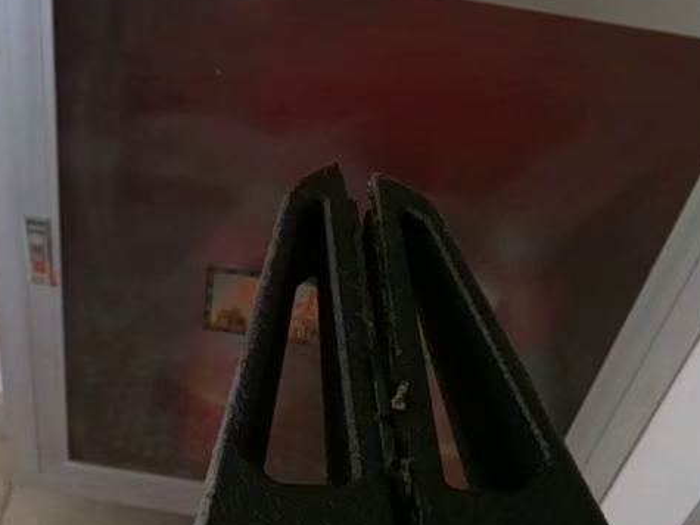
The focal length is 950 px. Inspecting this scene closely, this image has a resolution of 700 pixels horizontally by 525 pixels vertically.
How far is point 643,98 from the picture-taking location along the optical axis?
2.516 feet

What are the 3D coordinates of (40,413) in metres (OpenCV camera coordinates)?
(-0.347, 0.168, 1.055)

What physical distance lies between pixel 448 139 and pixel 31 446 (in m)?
0.627

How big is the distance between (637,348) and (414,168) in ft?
0.979

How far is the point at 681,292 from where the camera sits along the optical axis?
2.926ft

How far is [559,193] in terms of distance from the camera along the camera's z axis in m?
0.830

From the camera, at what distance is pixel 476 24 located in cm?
73.0

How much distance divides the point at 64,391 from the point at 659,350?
616 mm

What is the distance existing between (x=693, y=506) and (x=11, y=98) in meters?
0.699

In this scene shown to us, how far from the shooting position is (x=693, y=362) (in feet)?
3.057

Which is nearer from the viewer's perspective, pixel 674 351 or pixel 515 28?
pixel 515 28

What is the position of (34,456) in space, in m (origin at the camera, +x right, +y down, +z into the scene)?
(-0.372, 0.227, 1.109)

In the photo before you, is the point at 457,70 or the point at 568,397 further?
the point at 568,397

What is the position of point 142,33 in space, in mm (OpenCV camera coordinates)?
(-166, -183, 745)

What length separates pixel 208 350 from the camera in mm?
983

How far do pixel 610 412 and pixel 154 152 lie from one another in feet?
1.741

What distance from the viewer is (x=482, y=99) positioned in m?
0.771

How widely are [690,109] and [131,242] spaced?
0.498 metres

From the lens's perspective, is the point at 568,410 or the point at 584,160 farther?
the point at 568,410

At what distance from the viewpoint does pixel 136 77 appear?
0.772m

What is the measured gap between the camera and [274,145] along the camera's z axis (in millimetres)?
811
